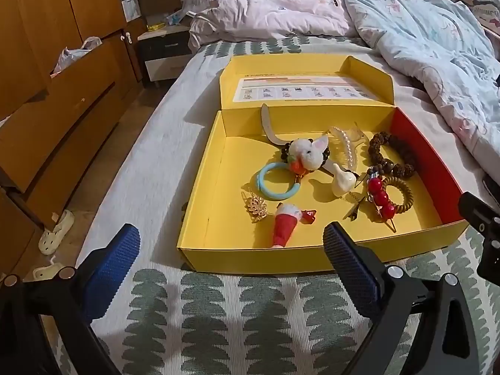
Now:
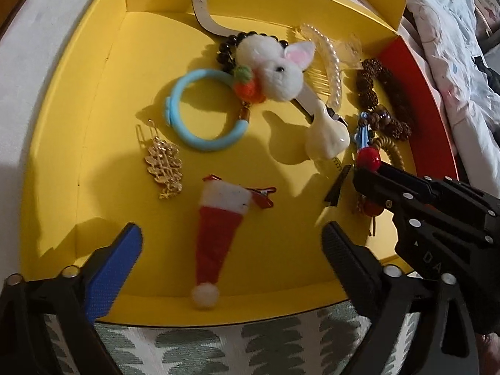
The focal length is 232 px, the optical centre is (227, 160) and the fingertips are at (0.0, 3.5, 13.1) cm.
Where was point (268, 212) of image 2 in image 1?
[312, 224]
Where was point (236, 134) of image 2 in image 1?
[294, 190]
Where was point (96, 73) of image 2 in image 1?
[216, 168]
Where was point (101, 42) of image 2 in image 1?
[216, 153]
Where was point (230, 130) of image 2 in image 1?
[291, 188]
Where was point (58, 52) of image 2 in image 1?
[190, 157]
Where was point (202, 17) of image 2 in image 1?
[270, 136]
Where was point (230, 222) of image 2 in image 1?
[290, 220]
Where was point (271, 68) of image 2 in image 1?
[304, 153]
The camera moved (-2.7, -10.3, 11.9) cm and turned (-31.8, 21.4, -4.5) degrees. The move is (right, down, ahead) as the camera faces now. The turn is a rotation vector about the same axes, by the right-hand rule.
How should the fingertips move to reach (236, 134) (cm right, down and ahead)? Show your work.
Same point in image 1: (294, 190)
Lens distortion: small
Without the rotation = (294, 190) rotated by (31.8, -21.4, 4.5) degrees = (208, 56)
Parallax in y = 56 - 134 = -78 px
Pixels from centre = 56 - 160 = -104 px
Depth = (focal length * move down - pixels from centre * move ahead) / parallax = (232 * (-10.3) - (-104) * 11.9) / (-78) = (-2389.6 - (-1237.6)) / (-78) = -1152 / (-78) = 14.8 cm
Right of the camera = (x - centre x) * depth / focal length = (236 - 227) * 14.8 / 232 = 0.6 cm
Down from the camera = (y - centre y) * depth / focal length = (134 - 160) * 14.8 / 232 = -1.7 cm
Offset = (right, down, depth) - fingertips = (0.6, -1.7, 14.8) - (0.0, 3.5, 13.1) = (0.6, -5.2, 1.7) cm
Would the fingertips close on that exact spot? no
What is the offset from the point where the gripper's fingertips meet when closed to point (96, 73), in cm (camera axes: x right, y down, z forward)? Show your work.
Same point in image 1: (216, 168)
Lens distortion: too large to triangulate
Estimated depth ~ 14.8 cm
Right of the camera ~ -10.1 cm
Down from the camera ~ -6.7 cm
Offset = (right, down, depth) - fingertips = (-10.1, -6.7, 14.8) - (0.0, 3.5, 13.1) = (-10.1, -10.2, 1.7) cm
Would the fingertips close on that exact spot? no
